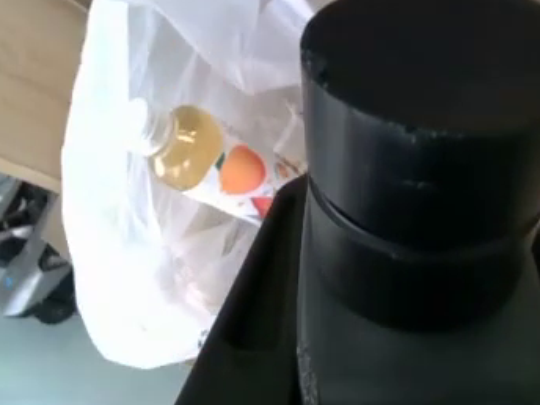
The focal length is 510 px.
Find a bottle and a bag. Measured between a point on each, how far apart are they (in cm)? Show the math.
Bottle: at (231, 175), depth ≈ 40.4 cm
Bag: at (200, 14), depth ≈ 41.2 cm
Offset in the image plane ≈ 13.3 cm
Depth offset = 41.2 - 40.4 = 0.8 cm
Distance = √(offset in the image plane² + depth offset²) = √(13.3² + 0.8²) = 13.3 cm
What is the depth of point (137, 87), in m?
0.381
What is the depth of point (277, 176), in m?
0.438
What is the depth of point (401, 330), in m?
0.074
